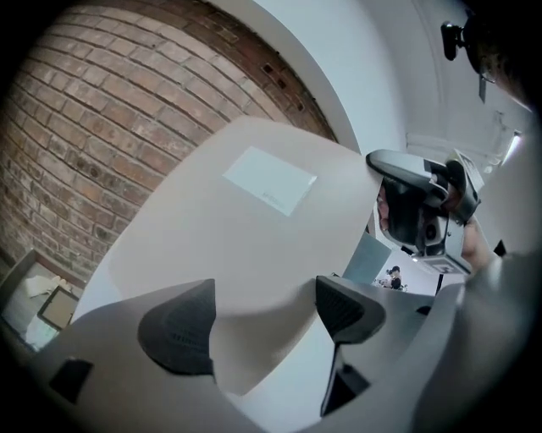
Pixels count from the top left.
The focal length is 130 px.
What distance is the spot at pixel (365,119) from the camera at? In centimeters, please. About 42.1 centimeters
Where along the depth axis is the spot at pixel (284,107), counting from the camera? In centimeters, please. About 38.6 centimeters
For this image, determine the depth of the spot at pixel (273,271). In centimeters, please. About 9.6 centimeters
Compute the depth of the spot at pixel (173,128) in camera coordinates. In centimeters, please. About 26.0 centimeters
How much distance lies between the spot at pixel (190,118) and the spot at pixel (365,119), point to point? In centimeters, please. About 70.6 centimeters
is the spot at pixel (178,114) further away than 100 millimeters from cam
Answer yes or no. Yes
